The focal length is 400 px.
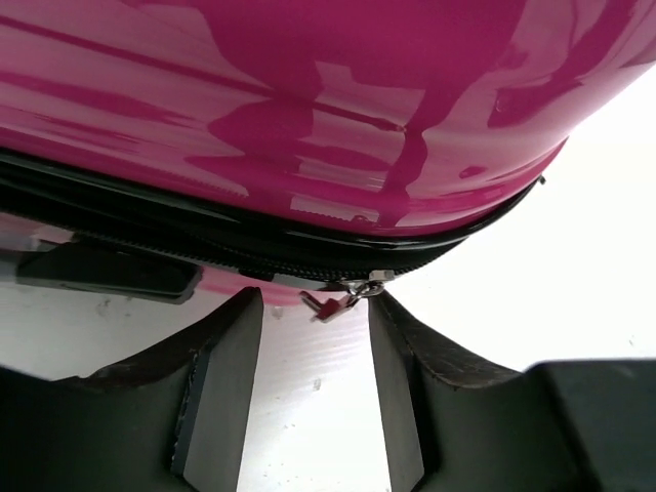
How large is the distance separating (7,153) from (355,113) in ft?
0.30

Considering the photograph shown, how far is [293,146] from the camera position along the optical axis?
84 mm

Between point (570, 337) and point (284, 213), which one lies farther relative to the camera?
point (570, 337)

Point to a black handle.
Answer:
[103,269]

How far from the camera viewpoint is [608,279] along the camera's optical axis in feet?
0.99

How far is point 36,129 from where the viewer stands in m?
0.09

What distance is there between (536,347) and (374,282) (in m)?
0.20

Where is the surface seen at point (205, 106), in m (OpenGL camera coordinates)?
(-0.024, 0.028, -0.077)

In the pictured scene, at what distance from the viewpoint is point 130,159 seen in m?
0.10

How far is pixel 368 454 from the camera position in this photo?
8.71 inches

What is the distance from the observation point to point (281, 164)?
8.9 cm

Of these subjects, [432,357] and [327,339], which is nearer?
[432,357]

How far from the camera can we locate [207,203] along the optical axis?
0.345 feet

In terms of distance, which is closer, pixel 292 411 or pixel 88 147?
pixel 88 147

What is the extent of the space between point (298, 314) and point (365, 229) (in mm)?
137

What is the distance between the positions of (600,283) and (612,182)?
9.4 cm

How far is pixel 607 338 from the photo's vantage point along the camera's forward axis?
0.29 m

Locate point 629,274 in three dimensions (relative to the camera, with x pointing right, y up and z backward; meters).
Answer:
(0.233, -0.017, -0.309)
